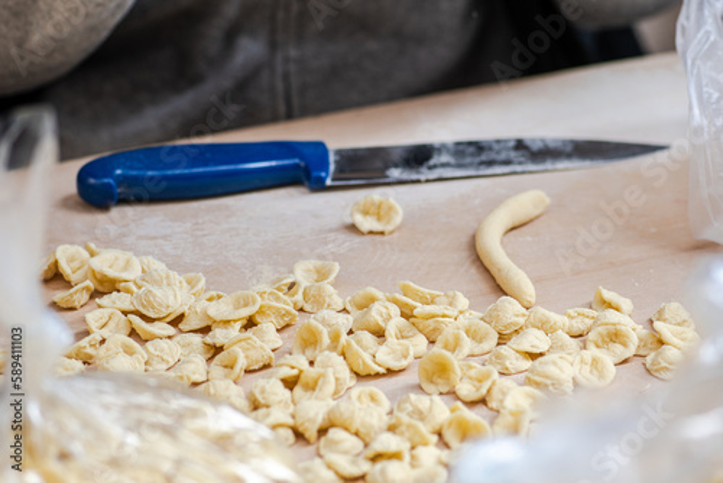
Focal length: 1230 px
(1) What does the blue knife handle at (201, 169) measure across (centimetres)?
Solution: About 2 cm, judging by the image.
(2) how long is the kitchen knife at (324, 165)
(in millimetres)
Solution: My estimate is 280 mm.
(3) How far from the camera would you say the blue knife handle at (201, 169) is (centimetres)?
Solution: Around 57 cm.
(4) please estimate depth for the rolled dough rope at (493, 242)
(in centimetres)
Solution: About 53 cm.
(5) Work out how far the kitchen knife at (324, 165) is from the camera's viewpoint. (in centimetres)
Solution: Somewhere near 59 cm.
